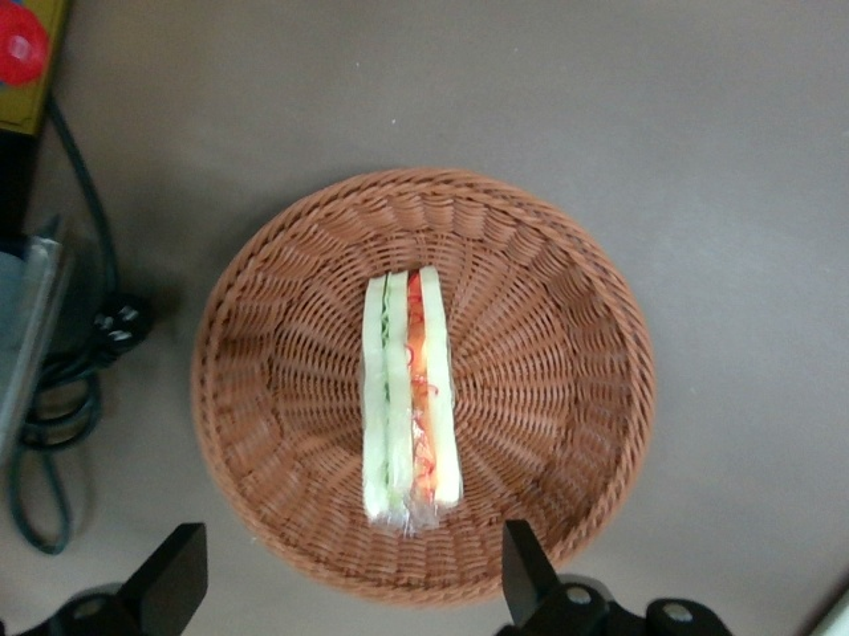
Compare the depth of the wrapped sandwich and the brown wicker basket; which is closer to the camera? the wrapped sandwich
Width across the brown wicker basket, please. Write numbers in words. two hundred eighty-six millimetres
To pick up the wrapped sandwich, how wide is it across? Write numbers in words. forty-nine millimetres
